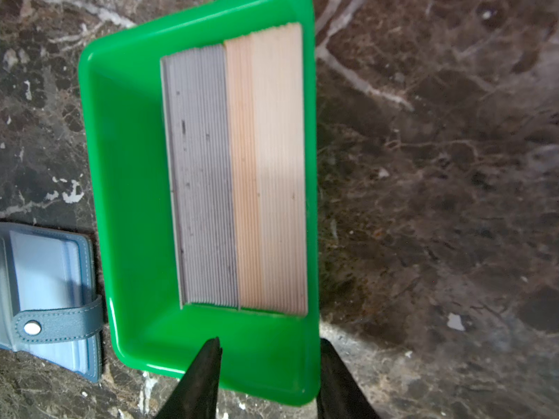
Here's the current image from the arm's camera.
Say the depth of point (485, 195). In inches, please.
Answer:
approx. 3.9 inches
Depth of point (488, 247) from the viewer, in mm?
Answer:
approx. 100 millimeters
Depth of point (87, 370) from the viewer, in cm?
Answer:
approx. 16.3 centimeters
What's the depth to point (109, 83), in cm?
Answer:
approx. 9.8 centimeters
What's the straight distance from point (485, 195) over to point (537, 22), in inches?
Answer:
approx. 2.3 inches
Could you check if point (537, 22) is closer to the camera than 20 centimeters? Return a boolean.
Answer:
true
